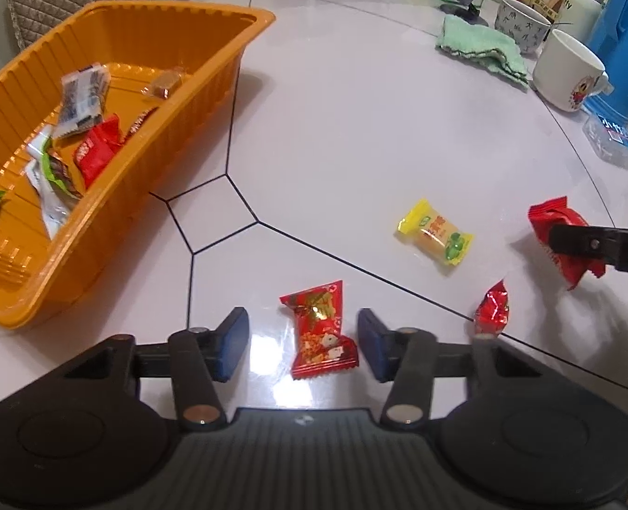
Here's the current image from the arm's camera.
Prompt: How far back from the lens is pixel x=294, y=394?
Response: The camera is 166 millimetres from pixel x=294, y=394.

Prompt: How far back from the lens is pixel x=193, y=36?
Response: The camera is 240 millimetres from pixel x=193, y=36.

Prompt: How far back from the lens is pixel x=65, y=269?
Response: The camera is 135 millimetres from pixel x=65, y=269.

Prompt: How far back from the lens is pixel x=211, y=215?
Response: The camera is 208 millimetres from pixel x=211, y=215.

